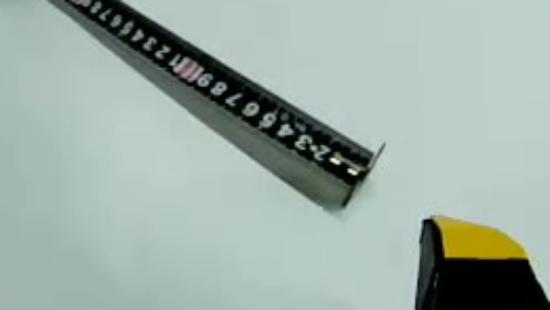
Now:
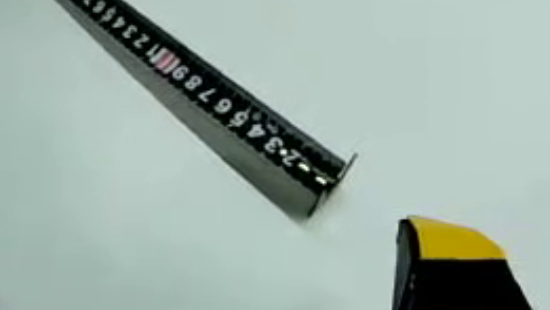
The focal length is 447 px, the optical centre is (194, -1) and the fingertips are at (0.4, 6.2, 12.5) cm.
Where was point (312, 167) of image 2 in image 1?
[344, 160]
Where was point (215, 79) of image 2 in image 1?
[240, 84]
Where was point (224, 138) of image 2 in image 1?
[253, 139]
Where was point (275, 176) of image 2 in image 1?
[307, 171]
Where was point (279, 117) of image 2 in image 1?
[306, 115]
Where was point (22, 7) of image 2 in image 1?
[31, 23]
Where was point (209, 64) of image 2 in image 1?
[233, 70]
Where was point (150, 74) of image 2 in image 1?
[174, 83]
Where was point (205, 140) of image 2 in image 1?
[233, 142]
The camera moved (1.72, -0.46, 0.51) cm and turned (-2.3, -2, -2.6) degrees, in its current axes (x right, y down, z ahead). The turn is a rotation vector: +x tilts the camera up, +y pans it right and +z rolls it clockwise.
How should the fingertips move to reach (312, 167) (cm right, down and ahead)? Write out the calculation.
Match in image 1: (344, 160)
Lens distortion: too large to triangulate
Depth ≈ 16.7 cm
Right of the camera ≈ 4.8 cm
Down from the camera ≈ 6.8 cm
From the fingertips = (right, down, depth) - fingertips = (4.8, 6.8, 16.7) - (0.4, 6.2, 12.5) = (4.4, 0.6, 4.2) cm
Between the fingers? no
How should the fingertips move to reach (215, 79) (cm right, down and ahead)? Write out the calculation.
Match in image 1: (240, 84)
Lens distortion: small
With the camera's turn undone = (240, 84) rotated by (2.3, 2, 2.6) degrees = (252, 68)
Shift in x = 252 - 215 = 37 px
Pixels from centre = 252 - 194 = 58 px
Depth = (focal length * move right - pixels from centre * move ahead) / shift = (447 * 1.72 - 58 * 0.51) / 37 = (768.84 - 29.58) / 37 = 739.26 / 37 = 20.0 cm
Right of the camera = (x - centre x) * depth / focal length = (215 - 194) * 20.0 / 447 = 0.9 cm
Down from the camera = (y - centre y) * depth / focal length = (79 - (-1)) * 20.0 / 447 = 3.6 cm
From the fingertips = (right, down, depth) - fingertips = (0.9, 3.6, 20.0) - (0.4, 6.2, 12.5) = (0.5, -2.6, 7.5) cm
Between the fingers? no
